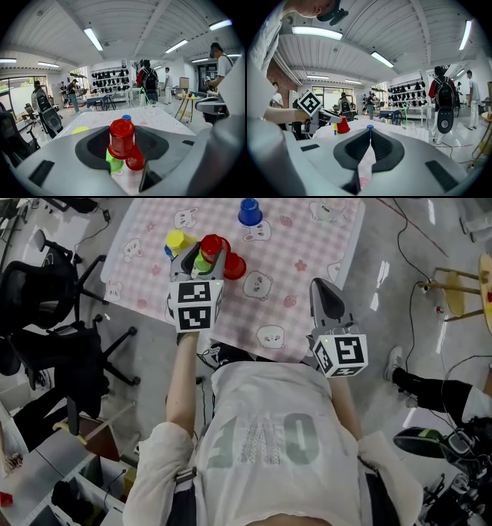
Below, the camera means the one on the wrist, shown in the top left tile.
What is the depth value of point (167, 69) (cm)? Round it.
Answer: 205
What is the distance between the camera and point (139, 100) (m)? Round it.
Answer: 3.39
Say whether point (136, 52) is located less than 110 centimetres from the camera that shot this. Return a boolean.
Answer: False
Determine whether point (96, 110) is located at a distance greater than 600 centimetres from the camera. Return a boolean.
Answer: False
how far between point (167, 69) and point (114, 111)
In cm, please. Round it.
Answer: 294
